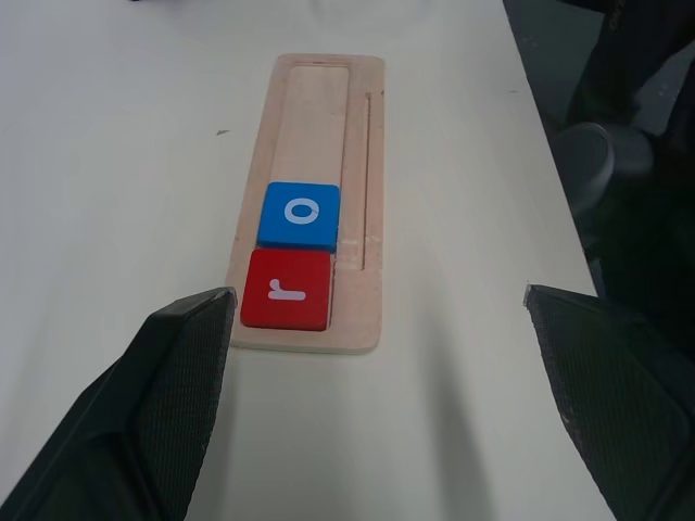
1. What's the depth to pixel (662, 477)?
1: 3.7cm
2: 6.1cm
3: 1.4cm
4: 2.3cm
2
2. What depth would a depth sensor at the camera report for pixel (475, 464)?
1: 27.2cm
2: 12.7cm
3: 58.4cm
2
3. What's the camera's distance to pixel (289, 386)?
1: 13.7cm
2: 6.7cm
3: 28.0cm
1
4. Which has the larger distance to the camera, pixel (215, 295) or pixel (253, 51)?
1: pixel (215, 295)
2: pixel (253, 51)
2
